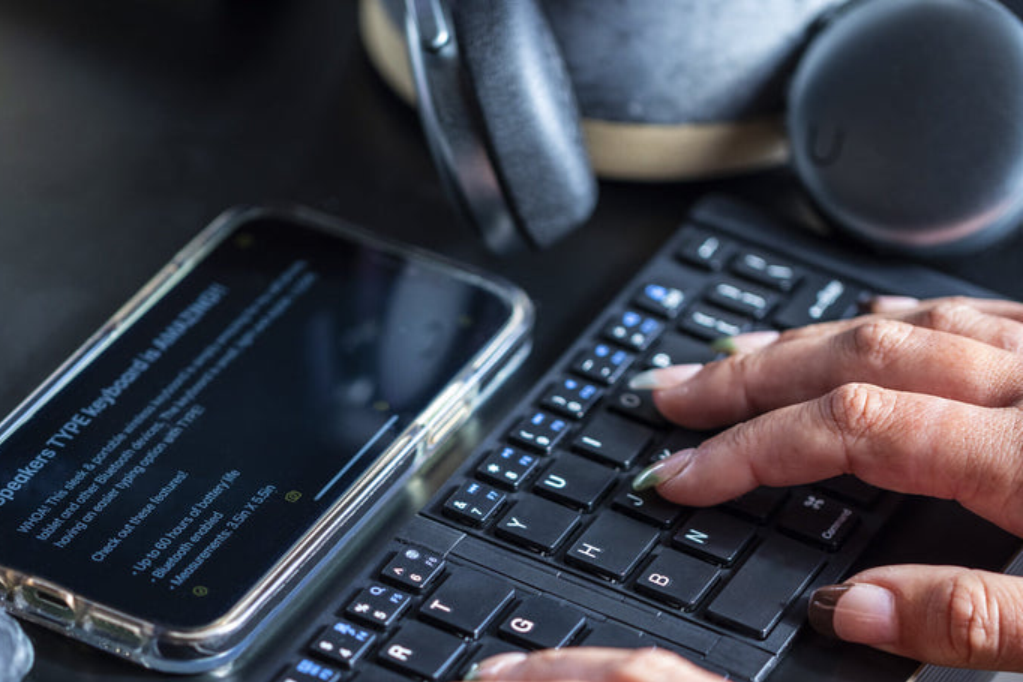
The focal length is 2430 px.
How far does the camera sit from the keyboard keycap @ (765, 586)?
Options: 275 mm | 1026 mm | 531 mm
531 mm
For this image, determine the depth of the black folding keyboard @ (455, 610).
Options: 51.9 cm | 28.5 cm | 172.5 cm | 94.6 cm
51.9 cm
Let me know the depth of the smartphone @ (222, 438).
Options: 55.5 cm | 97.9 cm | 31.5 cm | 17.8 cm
55.5 cm
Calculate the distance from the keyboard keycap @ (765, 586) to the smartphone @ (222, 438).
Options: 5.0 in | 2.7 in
5.0 in
